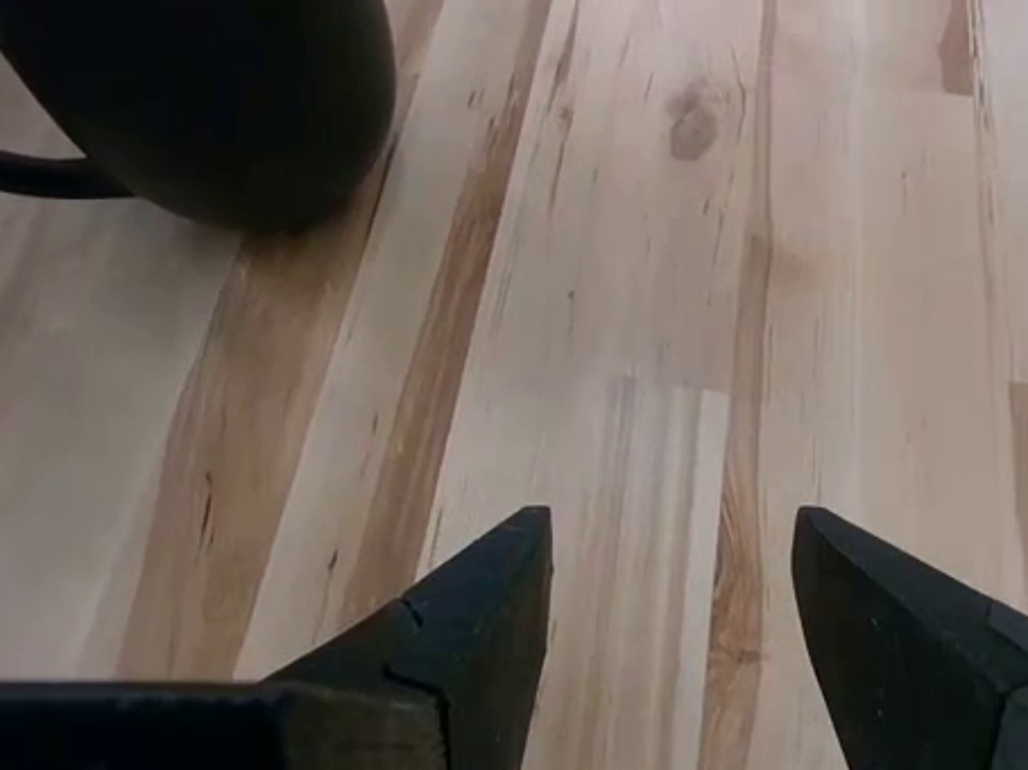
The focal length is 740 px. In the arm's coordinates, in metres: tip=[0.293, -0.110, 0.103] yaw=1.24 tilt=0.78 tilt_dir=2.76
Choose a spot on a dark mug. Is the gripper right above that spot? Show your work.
Dark mug: pixel (216, 98)
Spot straight below the gripper: (636, 642)
Error right in the picture ≈ -0.116 m
Error up in the picture ≈ 0.131 m
Picture right, in the arm's axes = (cos(yaw), sin(yaw)) = (cos(1.24), sin(1.24)) = (0.325, 0.946)
Picture up, in the arm's axes = (-sin(yaw), cos(yaw)) = (-0.946, 0.325)
Move = error right × picture right + error up × picture up = -0.116 × (0.325, 0.946) + 0.131 × (-0.946, 0.325) = (-0.162, -0.067) m
New position = tip + move = (0.293, -0.110) + (-0.162, -0.067) = (0.131, -0.177) m
Length of the move = √((-0.162)² + (-0.067)²) = 0.175 m
Lined up (within 0.02 m)? 0.175 ≥ 0.02, so no
